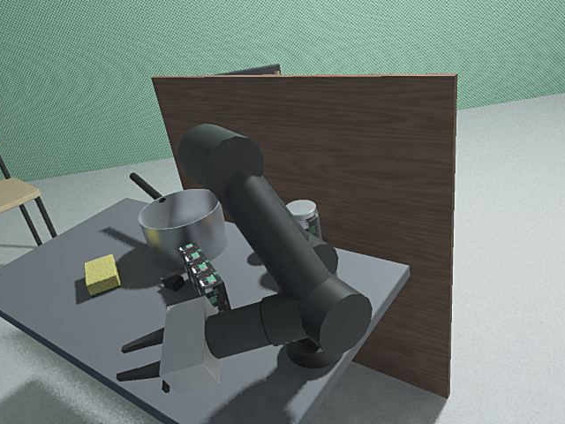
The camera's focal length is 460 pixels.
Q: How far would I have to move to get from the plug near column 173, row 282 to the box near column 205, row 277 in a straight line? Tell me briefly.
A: Close to 138 mm.
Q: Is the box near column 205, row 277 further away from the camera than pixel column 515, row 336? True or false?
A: false
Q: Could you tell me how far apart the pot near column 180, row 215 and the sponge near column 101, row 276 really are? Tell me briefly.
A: Best guess: 267 mm.
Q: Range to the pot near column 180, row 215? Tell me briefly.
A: About 1225 mm.
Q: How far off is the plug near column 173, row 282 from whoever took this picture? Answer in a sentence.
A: The plug near column 173, row 282 sits about 998 mm away.
